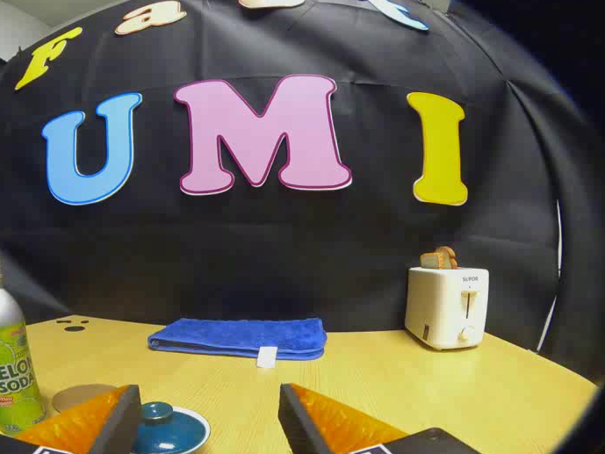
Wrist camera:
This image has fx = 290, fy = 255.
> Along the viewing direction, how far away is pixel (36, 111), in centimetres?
Approximately 55.6 cm
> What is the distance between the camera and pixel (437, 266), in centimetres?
Approximately 51.5 cm
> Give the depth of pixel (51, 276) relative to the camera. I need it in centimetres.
Approximately 57.8 cm
